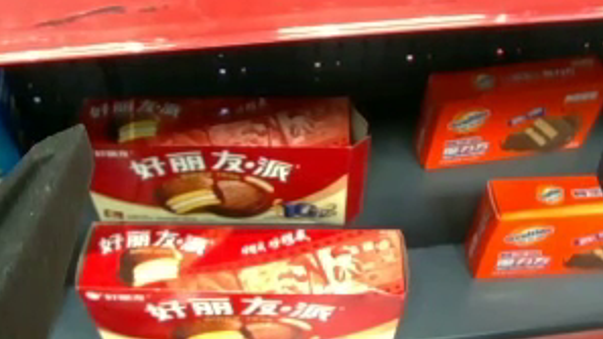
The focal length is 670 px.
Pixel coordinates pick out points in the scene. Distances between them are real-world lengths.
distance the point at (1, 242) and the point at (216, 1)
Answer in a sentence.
The actual distance between the point at (1, 242) and the point at (216, 1) is close to 7.0 inches.
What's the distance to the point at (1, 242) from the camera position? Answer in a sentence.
The point at (1, 242) has a depth from the camera of 3.6 inches.
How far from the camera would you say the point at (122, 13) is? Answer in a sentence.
The range from the camera to the point at (122, 13) is 9.7 inches.
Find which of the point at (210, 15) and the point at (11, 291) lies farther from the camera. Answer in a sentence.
As for the point at (210, 15) and the point at (11, 291), the farther away is the point at (210, 15).
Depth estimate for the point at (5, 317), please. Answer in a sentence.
The distance between the lens and the point at (5, 317) is 3.3 inches.
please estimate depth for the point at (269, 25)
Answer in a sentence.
The estimated depth of the point at (269, 25) from the camera is 10.2 inches.
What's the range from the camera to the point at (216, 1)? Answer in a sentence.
Relative to the camera, the point at (216, 1) sits at a depth of 9.9 inches.
